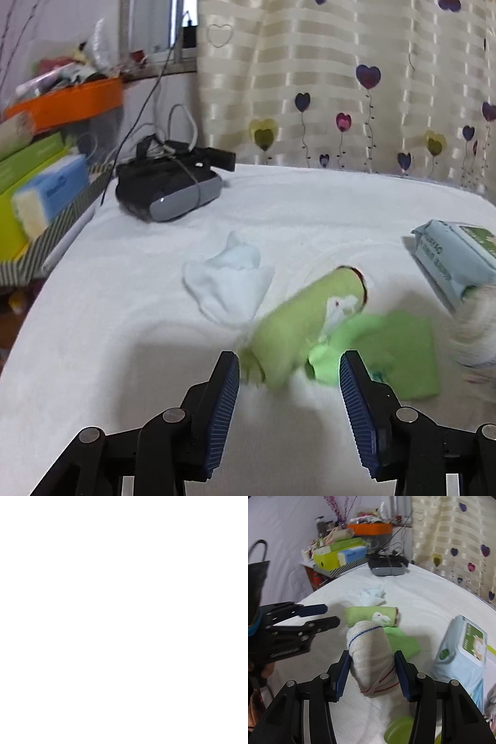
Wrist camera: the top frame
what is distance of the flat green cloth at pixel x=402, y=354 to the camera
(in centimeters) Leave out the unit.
19.7
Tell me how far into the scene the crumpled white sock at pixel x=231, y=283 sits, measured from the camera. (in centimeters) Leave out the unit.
22.1
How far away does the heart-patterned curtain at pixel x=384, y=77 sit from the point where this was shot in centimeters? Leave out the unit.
56.3
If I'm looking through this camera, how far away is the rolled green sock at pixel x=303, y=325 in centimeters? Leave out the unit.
17.3
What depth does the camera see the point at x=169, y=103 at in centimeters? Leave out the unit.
66.5
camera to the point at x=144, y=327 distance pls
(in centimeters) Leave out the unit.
23.3
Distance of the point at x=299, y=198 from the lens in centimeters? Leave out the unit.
42.1
